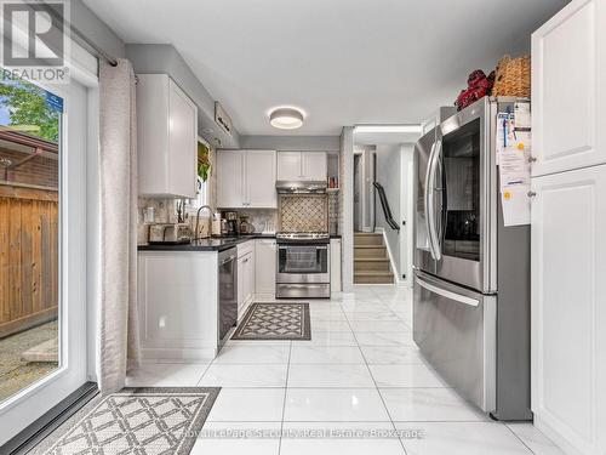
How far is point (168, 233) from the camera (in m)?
2.89
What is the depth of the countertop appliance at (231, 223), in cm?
531.2
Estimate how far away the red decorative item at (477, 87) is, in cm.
213.8
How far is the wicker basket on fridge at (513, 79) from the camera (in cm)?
184.5
